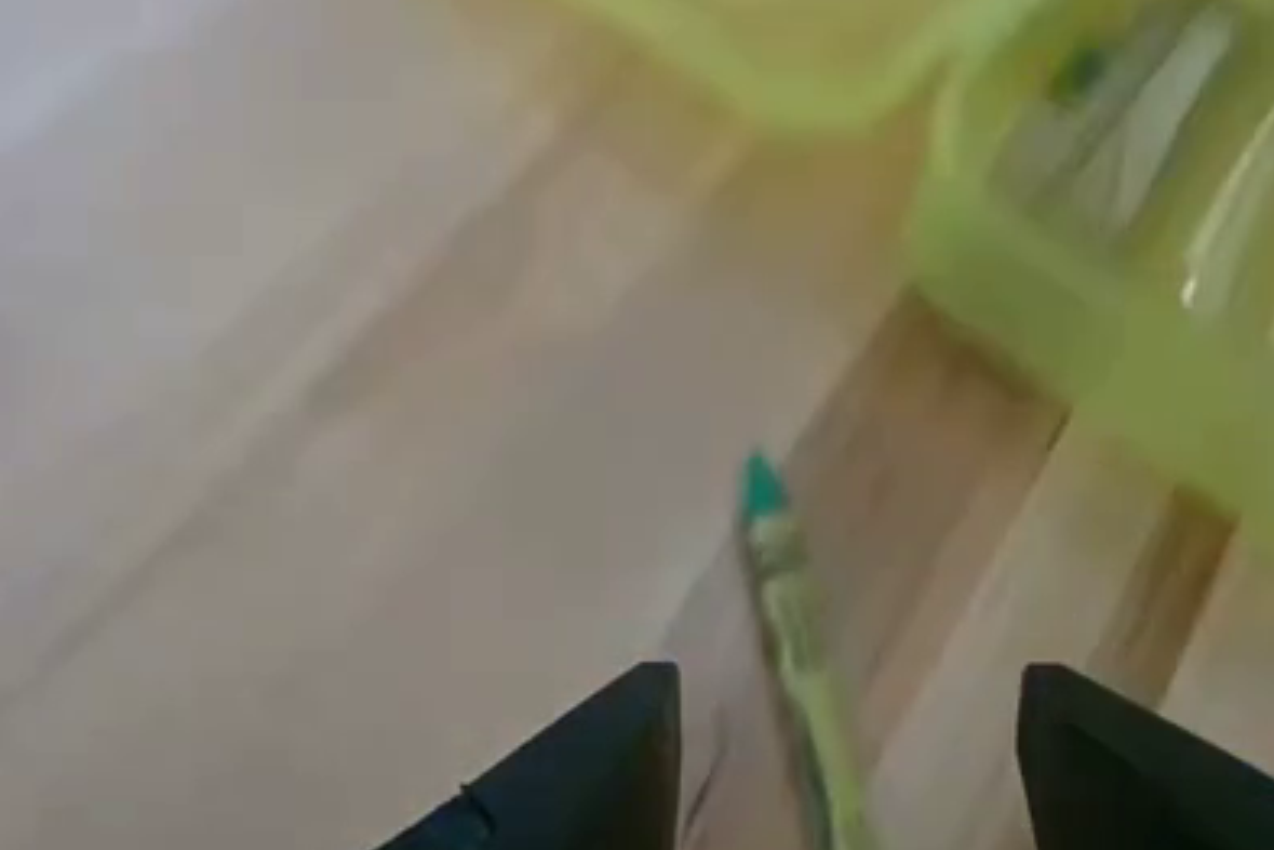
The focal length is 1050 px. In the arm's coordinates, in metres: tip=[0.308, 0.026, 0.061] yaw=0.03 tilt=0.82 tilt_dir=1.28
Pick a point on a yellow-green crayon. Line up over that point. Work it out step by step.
Yellow-green crayon: pixel (844, 848)
Where the gripper would land: (699, 820)
Offset right in the picture ≈ 0.025 m
Offset up in the picture ≈ -0.004 m
Picture right, in the arm's axes = (cos(yaw), sin(yaw)) = (cos(0.03), sin(0.03)) = (1.000, 0.030)
Picture up, in the arm's axes = (-sin(yaw), cos(yaw)) = (-0.030, 1.000)
Move = offset right × picture right + offset up × picture up = 0.025 × (1.000, 0.030) + (-0.004) × (-0.030, 1.000) = (0.025, -0.003) m
New position = tip + move = (0.308, 0.026) + (0.025, -0.003) = (0.333, 0.023) m
Distance to move = √(0.025² + (-0.003)²) = 0.025 m
Lined up to begin with (within 0.02 m)? 0.025 ≥ 0.02, so no
